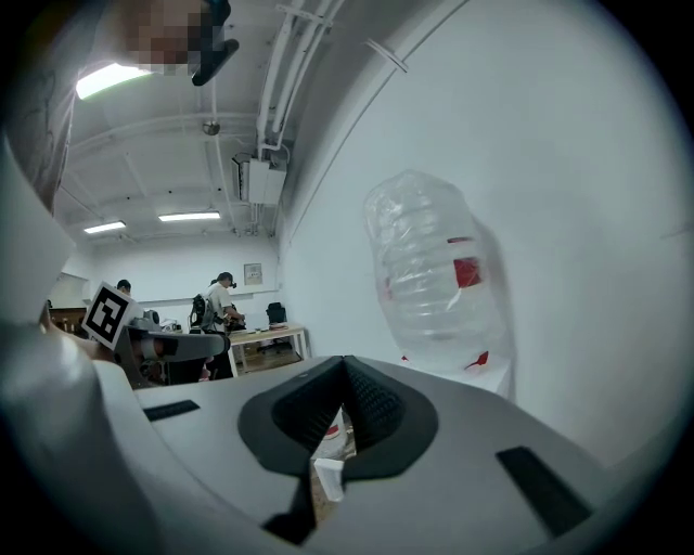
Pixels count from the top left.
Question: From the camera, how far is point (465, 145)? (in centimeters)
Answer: 37.1 centimeters

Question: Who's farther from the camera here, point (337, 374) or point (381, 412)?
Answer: Point (337, 374)

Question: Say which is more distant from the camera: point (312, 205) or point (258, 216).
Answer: Point (258, 216)

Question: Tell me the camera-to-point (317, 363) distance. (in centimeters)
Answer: 9.8 centimeters

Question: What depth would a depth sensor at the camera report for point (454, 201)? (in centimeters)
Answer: 31.2 centimeters

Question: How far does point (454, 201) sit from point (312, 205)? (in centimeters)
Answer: 157.8 centimeters

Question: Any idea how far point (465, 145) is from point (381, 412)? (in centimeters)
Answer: 68.0 centimeters

